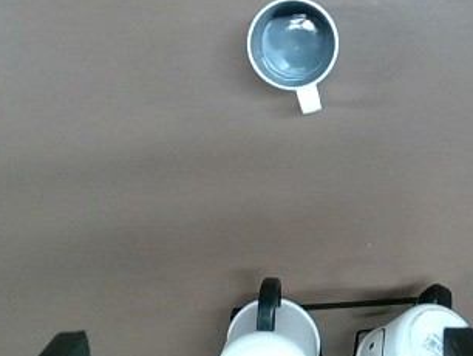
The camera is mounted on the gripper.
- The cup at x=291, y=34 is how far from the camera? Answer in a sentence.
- The cup at x=291, y=34 sits 597 millimeters from the camera.
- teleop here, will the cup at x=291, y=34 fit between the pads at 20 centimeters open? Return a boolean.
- True
